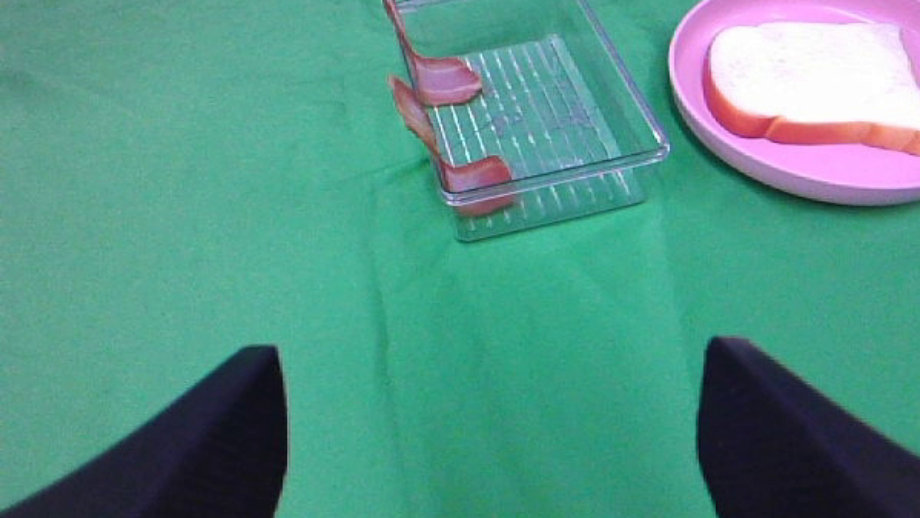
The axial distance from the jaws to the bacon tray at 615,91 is 38.1 cm.
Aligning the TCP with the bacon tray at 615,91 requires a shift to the right.
